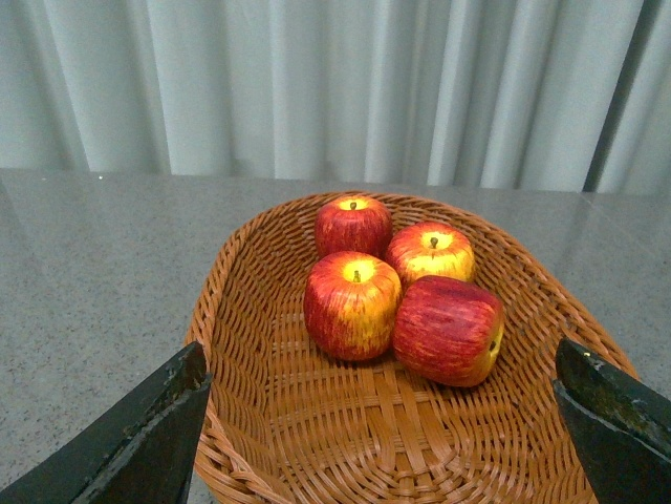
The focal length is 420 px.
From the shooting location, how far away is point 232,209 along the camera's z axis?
547 millimetres

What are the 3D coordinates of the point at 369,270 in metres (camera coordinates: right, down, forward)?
(0.023, 0.008, 0.281)

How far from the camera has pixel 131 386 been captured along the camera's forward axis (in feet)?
0.932

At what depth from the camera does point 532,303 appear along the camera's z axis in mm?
294

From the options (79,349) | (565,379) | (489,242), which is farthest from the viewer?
(489,242)

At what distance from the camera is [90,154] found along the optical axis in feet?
2.135

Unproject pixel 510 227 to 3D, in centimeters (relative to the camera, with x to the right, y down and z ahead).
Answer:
(22.0, -3.9, 52.6)

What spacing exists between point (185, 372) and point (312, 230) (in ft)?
1.069

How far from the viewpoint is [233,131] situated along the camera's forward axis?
667 mm

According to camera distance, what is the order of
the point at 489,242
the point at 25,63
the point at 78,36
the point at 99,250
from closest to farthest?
the point at 489,242 < the point at 99,250 < the point at 78,36 < the point at 25,63

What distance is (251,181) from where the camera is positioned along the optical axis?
64.3 centimetres

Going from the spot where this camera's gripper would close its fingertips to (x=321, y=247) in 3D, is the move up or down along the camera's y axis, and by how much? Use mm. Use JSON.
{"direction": "up", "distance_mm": 31}

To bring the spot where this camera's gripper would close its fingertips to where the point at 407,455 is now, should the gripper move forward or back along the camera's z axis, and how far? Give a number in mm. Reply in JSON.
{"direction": "forward", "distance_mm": 131}

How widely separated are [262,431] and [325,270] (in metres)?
0.106

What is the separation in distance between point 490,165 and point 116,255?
0.531 metres

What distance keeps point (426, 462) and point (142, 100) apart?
65.5cm

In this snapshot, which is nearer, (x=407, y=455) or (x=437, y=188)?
(x=407, y=455)

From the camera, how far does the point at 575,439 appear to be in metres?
0.092

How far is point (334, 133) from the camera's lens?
660 millimetres

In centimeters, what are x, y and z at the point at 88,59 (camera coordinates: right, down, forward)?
(-34.8, -27.9, 58.3)

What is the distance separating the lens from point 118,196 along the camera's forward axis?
575 mm

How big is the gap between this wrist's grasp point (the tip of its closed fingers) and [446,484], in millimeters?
161

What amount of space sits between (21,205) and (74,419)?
0.419 m

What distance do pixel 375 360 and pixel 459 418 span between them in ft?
0.219

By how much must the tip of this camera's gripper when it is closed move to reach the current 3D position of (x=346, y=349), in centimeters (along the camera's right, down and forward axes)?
(-0.2, 3.7, 17.0)

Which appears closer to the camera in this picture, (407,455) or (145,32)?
(407,455)

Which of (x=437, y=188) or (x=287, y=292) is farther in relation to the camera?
(x=437, y=188)
